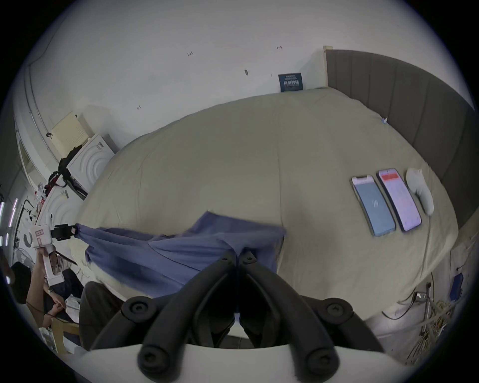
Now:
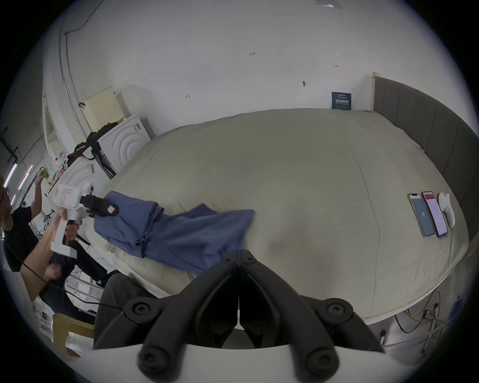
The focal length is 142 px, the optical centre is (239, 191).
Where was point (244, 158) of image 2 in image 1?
[168, 167]
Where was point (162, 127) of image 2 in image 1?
[123, 140]
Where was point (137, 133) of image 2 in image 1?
[101, 151]
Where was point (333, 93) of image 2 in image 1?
[280, 76]
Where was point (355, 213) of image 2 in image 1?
[254, 215]
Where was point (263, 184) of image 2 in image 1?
[173, 192]
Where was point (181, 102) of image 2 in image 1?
[134, 114]
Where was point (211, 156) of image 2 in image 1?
[147, 169]
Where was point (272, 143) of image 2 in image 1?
[196, 145]
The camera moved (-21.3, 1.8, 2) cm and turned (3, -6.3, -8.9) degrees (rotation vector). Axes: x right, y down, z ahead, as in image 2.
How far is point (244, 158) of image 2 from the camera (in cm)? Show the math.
Same point in image 1: (168, 167)
Lens distortion: too large to triangulate
Depth ≈ 49.4 cm
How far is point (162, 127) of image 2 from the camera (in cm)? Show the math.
Same point in image 1: (123, 140)
Lens distortion: too large to triangulate
Depth ≈ 132.6 cm
